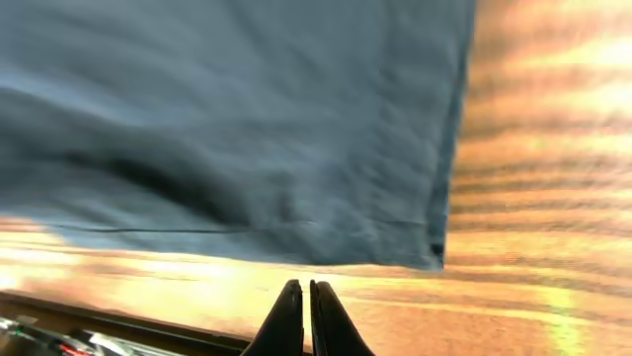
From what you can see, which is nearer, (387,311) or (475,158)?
(475,158)

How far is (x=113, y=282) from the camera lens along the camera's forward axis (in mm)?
229

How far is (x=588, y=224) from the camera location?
73mm

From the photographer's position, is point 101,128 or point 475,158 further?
point 101,128

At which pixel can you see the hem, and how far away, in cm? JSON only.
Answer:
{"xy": [336, 245], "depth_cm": 11.0}

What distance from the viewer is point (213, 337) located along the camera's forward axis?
0.806 feet

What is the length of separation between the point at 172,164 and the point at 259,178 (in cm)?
3.2

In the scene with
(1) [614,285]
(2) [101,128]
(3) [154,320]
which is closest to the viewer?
(1) [614,285]

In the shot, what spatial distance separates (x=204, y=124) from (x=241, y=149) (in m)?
0.012

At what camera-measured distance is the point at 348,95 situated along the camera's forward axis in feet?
0.230

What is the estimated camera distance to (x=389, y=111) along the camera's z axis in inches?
2.73

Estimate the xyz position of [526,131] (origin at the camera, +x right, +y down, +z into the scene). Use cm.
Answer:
(4.2, -0.9, 6.2)

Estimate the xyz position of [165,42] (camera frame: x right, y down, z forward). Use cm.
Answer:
(-3.4, -3.1, 7.4)

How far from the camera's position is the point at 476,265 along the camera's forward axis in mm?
96

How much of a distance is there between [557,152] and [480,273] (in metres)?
0.049

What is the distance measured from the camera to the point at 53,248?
0.216 m

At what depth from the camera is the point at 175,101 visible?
0.087 meters
